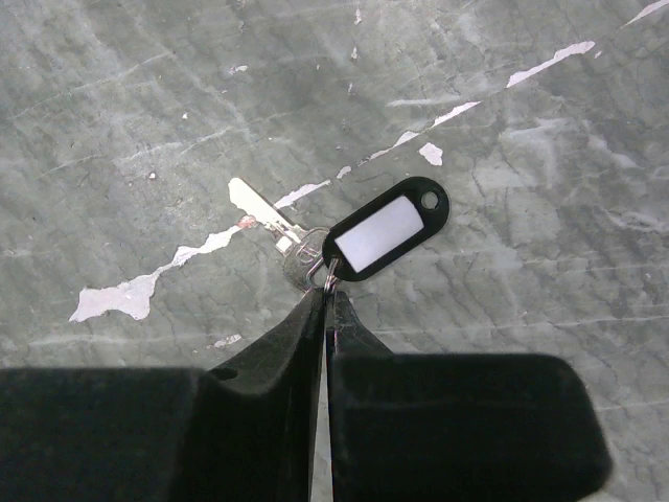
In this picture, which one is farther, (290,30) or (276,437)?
(290,30)

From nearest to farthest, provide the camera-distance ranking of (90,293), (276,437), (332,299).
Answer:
(276,437), (332,299), (90,293)

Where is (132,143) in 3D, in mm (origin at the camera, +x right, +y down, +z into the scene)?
(-77, -38, 149)

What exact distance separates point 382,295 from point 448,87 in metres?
0.077

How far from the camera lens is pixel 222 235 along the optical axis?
5.99 inches

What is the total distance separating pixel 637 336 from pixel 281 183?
0.141m

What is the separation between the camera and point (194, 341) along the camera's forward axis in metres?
0.159

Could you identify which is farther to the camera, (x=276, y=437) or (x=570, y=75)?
(x=570, y=75)

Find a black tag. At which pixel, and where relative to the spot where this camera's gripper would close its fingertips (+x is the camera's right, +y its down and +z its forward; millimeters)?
(385,232), offset (18, -22, -3)

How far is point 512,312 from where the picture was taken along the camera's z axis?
15.0cm

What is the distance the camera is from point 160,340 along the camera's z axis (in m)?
0.159

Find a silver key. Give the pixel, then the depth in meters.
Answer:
(261, 209), 0.150 meters

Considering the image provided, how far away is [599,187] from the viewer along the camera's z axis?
142 mm

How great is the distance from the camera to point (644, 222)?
143 millimetres

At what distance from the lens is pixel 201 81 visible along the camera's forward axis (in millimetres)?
145

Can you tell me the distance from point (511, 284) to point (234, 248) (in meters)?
0.102

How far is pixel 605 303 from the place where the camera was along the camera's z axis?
14.7 cm

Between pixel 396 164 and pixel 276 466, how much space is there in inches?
4.39

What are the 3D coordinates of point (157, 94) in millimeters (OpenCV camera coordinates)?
(-66, -55, 146)
